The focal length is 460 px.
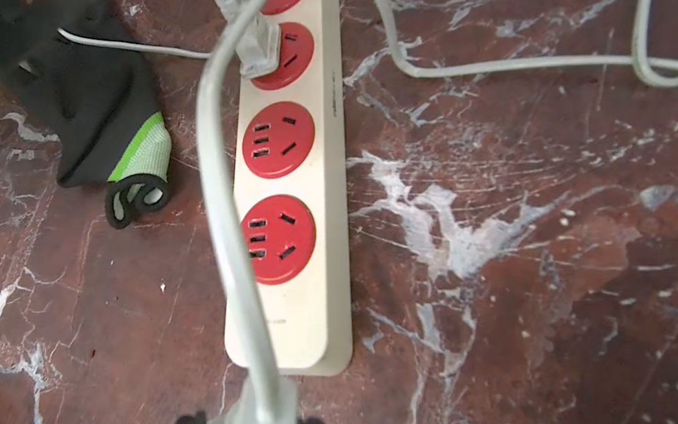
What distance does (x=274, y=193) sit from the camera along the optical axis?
206 millimetres

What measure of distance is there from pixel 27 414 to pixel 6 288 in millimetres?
86

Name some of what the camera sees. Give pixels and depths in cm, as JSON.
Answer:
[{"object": "power strip", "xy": [331, 154], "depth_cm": 21.3}]

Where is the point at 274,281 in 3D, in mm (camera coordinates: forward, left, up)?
(192, 28, -26)

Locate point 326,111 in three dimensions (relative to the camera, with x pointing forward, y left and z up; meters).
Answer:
(0.216, 0.008, 0.044)

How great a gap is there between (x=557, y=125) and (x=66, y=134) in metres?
0.292

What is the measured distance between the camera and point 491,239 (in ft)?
0.663

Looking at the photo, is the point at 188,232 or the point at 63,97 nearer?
the point at 188,232

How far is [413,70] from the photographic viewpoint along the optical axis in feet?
0.767

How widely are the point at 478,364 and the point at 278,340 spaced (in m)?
0.074

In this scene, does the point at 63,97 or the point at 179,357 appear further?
the point at 63,97

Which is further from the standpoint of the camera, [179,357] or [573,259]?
[179,357]

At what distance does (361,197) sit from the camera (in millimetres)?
225

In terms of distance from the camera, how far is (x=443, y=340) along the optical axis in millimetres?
196

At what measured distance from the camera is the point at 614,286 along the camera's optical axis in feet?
0.609

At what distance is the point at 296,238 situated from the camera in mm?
194

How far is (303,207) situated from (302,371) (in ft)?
0.197

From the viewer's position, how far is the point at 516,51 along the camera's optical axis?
0.223 metres
